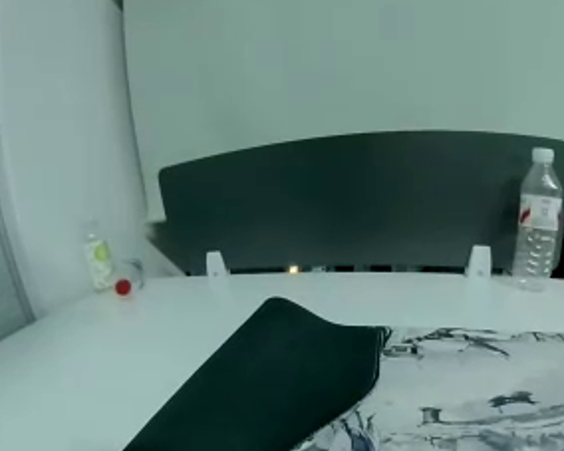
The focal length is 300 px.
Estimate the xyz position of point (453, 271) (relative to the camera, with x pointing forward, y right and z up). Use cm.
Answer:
(52.0, 32.1, -6.9)

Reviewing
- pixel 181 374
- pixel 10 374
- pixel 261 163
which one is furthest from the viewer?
pixel 261 163

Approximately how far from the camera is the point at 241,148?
2.596 feet

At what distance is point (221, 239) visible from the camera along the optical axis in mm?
643

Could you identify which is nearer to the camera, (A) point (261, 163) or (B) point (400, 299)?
(B) point (400, 299)

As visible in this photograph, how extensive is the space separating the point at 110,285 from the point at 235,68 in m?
0.61

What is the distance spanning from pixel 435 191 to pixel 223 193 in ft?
1.30

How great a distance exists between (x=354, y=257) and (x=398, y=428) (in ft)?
1.34

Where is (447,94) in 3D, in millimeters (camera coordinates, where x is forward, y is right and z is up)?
(646, 357, 311)

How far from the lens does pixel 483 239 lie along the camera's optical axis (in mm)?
487

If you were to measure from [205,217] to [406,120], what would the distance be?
0.49m

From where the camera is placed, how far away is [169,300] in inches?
20.32

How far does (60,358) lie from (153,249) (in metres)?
0.64

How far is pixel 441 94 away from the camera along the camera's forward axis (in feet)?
2.13

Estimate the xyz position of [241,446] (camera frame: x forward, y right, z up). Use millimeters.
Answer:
(138, -24, -122)

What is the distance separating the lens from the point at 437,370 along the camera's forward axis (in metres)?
0.23

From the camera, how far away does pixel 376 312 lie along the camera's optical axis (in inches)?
14.60

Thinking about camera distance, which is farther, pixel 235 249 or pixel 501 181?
pixel 235 249

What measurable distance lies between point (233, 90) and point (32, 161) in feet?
1.63

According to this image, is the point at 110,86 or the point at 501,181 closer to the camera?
the point at 501,181

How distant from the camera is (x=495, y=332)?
286 millimetres

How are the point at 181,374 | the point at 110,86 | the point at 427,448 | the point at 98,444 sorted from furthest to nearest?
the point at 110,86
the point at 181,374
the point at 98,444
the point at 427,448

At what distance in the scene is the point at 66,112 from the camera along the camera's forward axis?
0.70m
